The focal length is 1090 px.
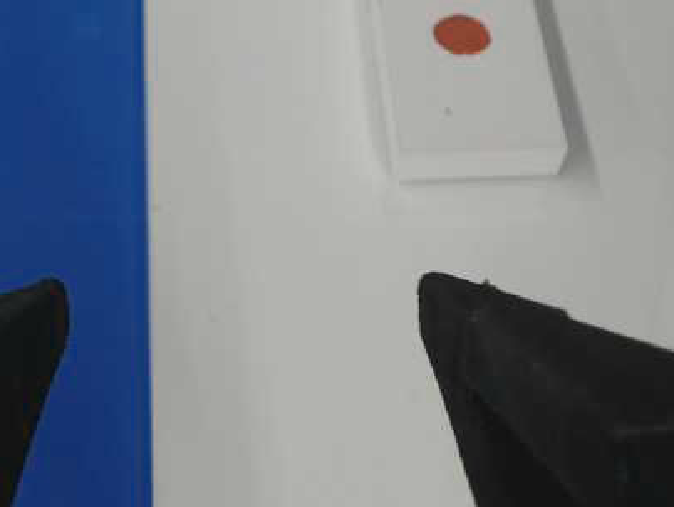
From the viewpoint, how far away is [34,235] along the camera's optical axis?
0.36 m

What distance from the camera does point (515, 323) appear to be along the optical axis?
121 mm

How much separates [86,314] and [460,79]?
0.15 meters

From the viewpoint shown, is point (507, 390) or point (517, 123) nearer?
point (507, 390)

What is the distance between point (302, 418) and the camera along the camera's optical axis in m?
0.33

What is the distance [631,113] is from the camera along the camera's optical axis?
392 millimetres

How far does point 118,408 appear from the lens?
0.33 m

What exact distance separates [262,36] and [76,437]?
0.545ft

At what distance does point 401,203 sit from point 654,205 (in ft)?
0.28

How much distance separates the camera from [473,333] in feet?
0.42

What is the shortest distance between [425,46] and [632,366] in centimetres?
29.2

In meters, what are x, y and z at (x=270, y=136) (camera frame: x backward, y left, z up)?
(-0.379, 0.023, 0.041)

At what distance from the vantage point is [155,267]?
13.75 inches

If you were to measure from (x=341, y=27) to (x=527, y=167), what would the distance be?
9.1 cm

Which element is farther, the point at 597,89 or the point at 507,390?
the point at 597,89

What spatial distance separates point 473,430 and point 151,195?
244 millimetres

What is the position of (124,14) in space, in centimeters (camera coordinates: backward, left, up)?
(-41.2, 8.1, 9.1)

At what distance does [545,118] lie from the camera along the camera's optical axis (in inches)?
14.43

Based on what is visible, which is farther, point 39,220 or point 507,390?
point 39,220

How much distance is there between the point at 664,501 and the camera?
8.3 cm

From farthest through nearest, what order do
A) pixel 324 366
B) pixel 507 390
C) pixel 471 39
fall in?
pixel 471 39
pixel 324 366
pixel 507 390

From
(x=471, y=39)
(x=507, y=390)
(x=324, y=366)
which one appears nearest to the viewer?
(x=507, y=390)

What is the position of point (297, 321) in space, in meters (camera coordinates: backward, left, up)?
(-0.342, 0.012, -0.021)
